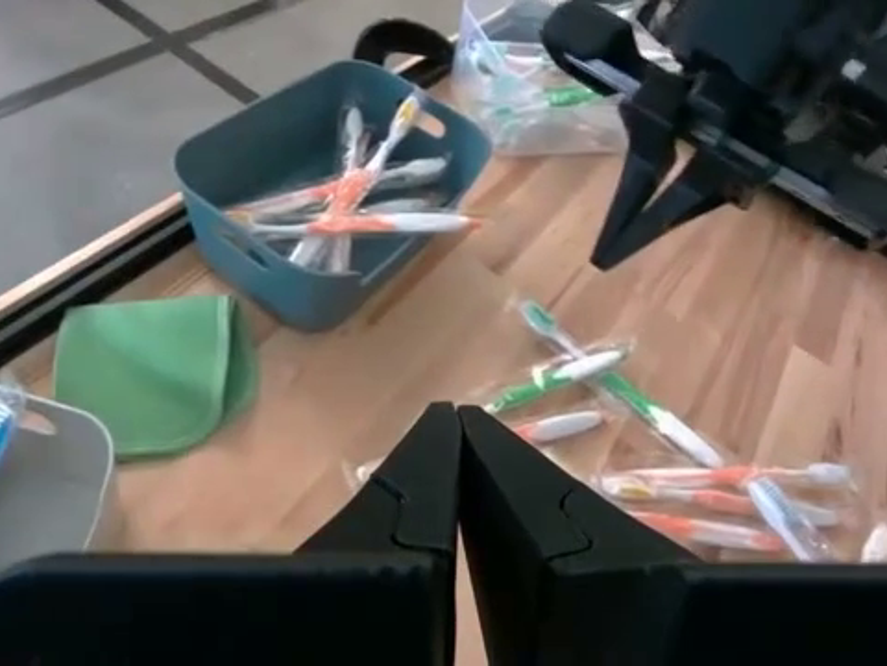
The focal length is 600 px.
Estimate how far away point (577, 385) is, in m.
0.424
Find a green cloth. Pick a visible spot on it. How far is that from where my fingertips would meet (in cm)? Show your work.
Where the fingertips would meet: at (454, 442), depth ≈ 11.0 cm
Green cloth: at (156, 357), depth ≈ 35.1 cm
Forward = object depth - fingertip depth = 35.1 - 11.0 = 24.1 cm
Right of the fingertips ≈ -15.3 cm
Down from the fingertips ≈ -0.7 cm
Straight-line distance = √(forward² + right² + down²) = √(24.1² + (-15.3)² + (-0.7)²) = 28.6 cm
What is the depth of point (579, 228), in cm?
52.5
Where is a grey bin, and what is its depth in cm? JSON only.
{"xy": [45, 511], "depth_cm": 29.4}
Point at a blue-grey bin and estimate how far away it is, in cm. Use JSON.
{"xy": [267, 150], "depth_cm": 43.3}
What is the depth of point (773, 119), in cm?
25.6
